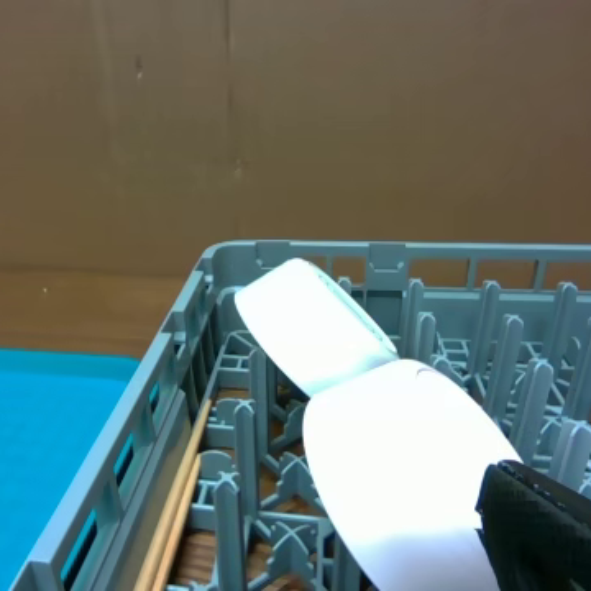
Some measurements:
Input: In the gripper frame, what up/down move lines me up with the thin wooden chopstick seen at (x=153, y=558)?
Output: Down: 0.164m.
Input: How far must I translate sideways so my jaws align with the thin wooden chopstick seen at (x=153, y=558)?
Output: Left: 0.040m.
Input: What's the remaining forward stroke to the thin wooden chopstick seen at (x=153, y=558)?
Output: Approx. 0.118m.
